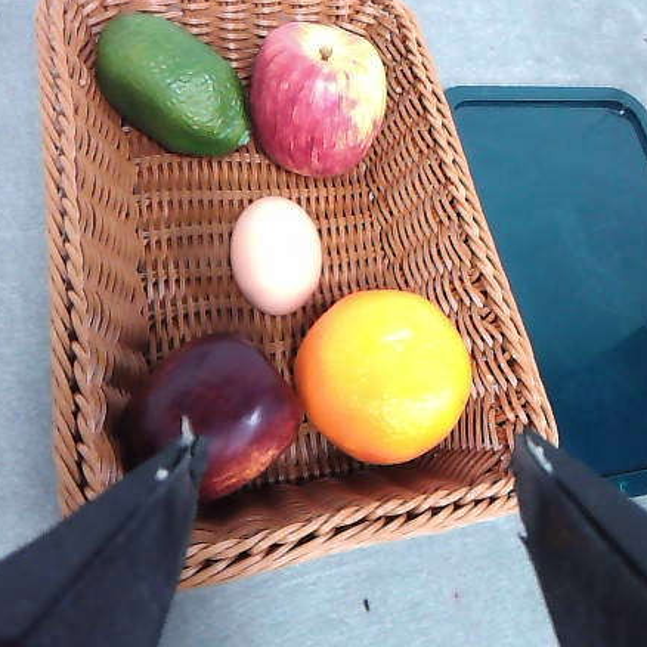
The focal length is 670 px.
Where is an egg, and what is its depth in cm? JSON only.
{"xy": [275, 237], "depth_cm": 31.1}
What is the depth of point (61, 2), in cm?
32.1
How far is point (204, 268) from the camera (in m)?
0.339
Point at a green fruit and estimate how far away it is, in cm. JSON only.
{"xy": [166, 81], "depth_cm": 32.1}
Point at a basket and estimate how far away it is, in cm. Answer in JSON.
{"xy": [141, 217], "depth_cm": 34.1}
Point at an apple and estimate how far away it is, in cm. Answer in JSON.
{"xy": [318, 79], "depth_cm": 31.9}
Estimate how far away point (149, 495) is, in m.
0.100
